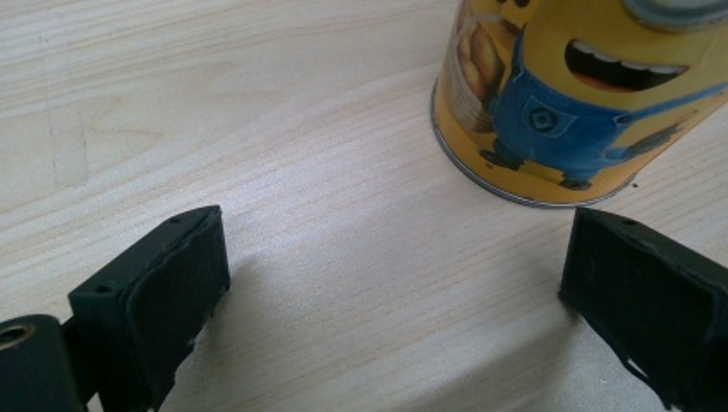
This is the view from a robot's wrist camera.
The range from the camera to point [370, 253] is 10.3 centimetres.
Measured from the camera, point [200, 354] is 9.1 centimetres away.
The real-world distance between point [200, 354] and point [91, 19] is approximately 14.0 centimetres.
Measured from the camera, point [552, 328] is 9.4 centimetres away.
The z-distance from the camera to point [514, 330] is 9.4 centimetres.
